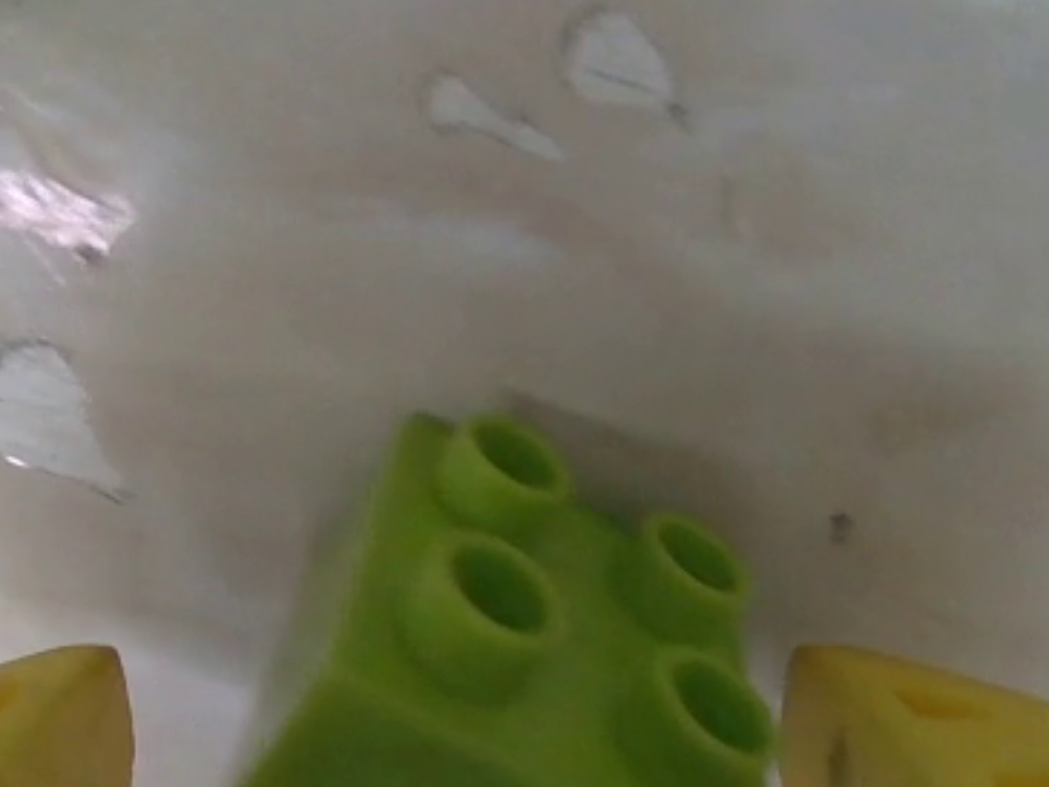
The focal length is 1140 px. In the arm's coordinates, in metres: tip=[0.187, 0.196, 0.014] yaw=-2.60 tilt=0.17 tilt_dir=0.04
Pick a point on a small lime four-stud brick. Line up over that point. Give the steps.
Small lime four-stud brick: at (521, 728)
Where the gripper would land: (456, 703)
Gap right in the picture ≈ 0.007 m
Gap up in the picture ≈ 0.015 m (measured parallel to the ground, though from here the point appears below the landing spot)
Picture right, in the arm's axes = (cos(yaw), sin(yaw)) = (cos(-2.60), sin(-2.60)) = (-0.857, -0.516)
Picture up, in the arm's axes = (-sin(yaw), cos(yaw)) = (0.516, -0.857)
Move = gap right × picture right + gap up × picture up = 0.007 × (-0.857, -0.516) + 0.015 × (0.516, -0.857) = (0.002, -0.016) m
Goal = tip + move = (0.187, 0.196) + (0.002, -0.016) = (0.189, 0.180) m
Length of the move = √(0.002² + (-0.016)²) = 0.016 m
Lined up before moving (within 0.02 m)? 0.016 < 0.02, so yes
